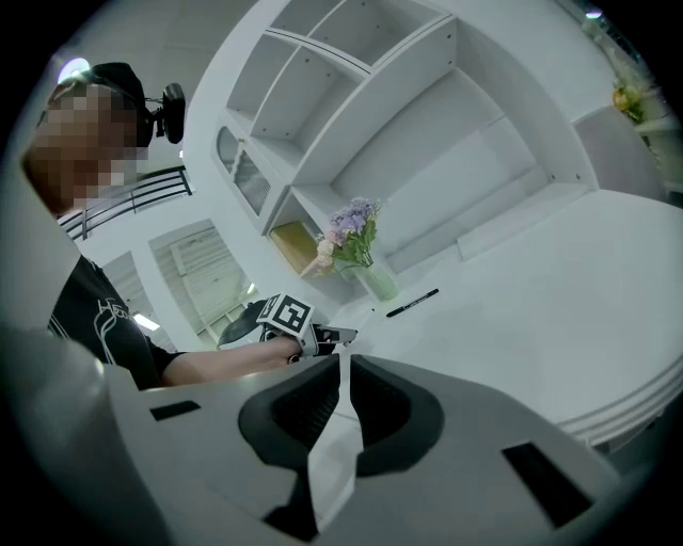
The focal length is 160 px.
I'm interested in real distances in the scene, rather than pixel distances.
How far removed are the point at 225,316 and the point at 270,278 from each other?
200.79 inches

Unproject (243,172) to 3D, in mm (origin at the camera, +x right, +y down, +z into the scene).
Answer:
(-450, -452, 583)

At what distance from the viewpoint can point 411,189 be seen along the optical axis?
554 millimetres

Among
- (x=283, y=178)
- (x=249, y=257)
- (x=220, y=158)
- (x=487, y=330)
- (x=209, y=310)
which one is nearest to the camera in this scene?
(x=487, y=330)

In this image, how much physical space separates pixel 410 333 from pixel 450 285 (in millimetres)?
154

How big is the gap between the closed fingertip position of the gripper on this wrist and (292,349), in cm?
19.3

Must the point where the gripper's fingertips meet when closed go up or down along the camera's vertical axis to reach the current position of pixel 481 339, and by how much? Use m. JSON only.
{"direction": "down", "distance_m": 0.039}

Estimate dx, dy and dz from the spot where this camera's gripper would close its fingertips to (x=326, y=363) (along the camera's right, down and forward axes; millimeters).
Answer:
(-5, 7, -9)

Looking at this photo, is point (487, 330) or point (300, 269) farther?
point (300, 269)

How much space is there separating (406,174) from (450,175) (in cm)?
16.6

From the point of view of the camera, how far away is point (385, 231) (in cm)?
68.1

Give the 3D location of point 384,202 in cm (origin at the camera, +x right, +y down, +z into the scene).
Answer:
(16.8, -29.5, 62.6)

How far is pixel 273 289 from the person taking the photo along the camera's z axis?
1.44 meters

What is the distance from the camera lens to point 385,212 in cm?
64.5

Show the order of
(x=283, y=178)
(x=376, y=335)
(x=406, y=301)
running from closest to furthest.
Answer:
(x=376, y=335) < (x=406, y=301) < (x=283, y=178)

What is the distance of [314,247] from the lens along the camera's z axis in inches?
30.62

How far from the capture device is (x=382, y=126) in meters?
0.48

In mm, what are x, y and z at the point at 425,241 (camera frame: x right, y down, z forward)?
(322, -125, 595)

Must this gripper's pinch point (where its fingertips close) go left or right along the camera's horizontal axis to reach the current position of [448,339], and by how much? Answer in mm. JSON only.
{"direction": "right", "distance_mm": 172}

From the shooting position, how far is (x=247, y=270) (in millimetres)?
1562

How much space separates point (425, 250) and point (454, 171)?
31.8 centimetres

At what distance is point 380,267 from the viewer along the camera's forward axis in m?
0.51

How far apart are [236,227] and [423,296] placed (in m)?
1.62

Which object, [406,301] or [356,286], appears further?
[356,286]

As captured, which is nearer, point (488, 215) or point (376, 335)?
point (376, 335)

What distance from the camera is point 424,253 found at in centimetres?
61.4

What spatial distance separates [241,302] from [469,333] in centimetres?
608.7
